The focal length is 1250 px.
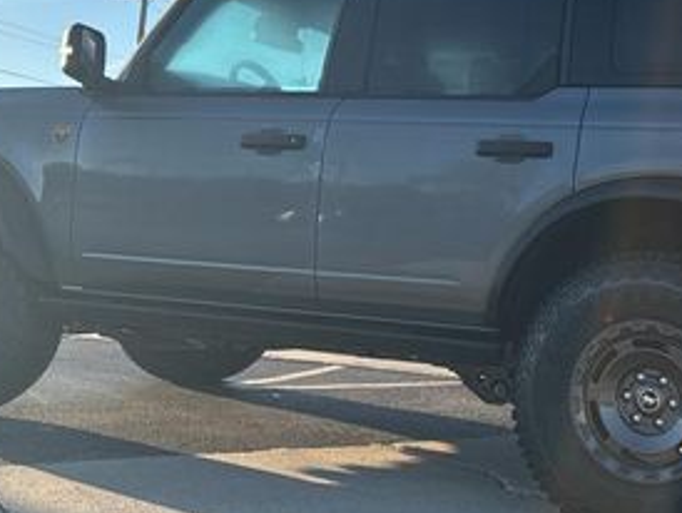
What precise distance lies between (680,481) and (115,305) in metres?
2.65

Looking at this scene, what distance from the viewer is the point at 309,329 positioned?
5.21 m

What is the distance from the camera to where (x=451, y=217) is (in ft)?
15.5

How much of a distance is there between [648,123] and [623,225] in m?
0.39

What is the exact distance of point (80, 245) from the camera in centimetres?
575

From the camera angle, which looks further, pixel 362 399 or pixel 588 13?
pixel 362 399

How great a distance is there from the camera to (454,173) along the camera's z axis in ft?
15.5

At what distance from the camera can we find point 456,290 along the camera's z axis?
4751 mm

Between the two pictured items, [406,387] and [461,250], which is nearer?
[461,250]

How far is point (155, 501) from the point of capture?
4.92 meters

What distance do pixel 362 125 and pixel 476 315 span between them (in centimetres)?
88

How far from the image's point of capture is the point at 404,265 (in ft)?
16.0

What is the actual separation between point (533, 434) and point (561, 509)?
0.29m

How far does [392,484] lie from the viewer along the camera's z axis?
5355mm

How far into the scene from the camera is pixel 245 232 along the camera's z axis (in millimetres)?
5248

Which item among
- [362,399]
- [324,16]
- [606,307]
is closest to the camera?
[606,307]

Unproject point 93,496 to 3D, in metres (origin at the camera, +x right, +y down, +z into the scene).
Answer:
(-0.92, 0.90, 4.98)

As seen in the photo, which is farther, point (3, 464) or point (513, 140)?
point (3, 464)

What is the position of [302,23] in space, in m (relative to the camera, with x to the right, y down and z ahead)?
(-0.17, -1.00, 5.41)

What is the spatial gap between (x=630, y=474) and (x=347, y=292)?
134cm

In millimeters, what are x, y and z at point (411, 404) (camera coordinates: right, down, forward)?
(429, 883, 7592)

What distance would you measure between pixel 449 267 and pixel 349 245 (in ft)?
1.46

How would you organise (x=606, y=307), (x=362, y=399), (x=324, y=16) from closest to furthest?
(x=606, y=307) → (x=324, y=16) → (x=362, y=399)
